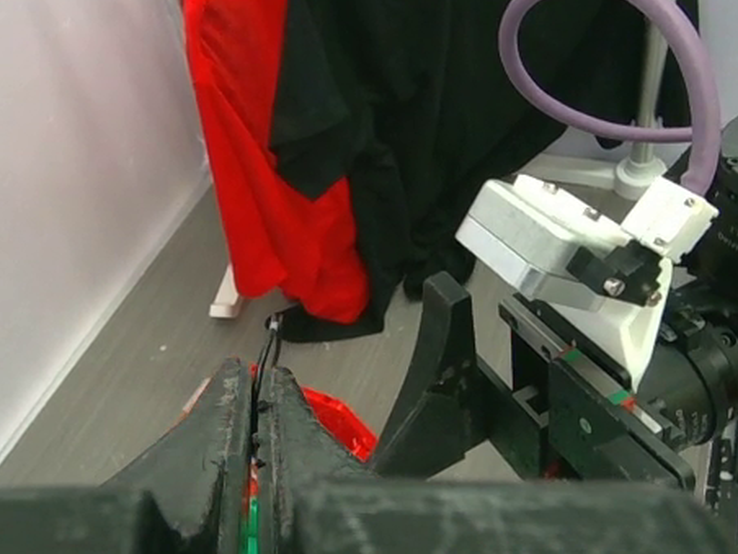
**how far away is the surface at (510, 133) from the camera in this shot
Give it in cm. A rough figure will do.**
85

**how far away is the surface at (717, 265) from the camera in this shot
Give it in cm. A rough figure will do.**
28

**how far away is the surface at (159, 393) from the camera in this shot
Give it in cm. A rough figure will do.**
82

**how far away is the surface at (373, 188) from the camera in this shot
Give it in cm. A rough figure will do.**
74

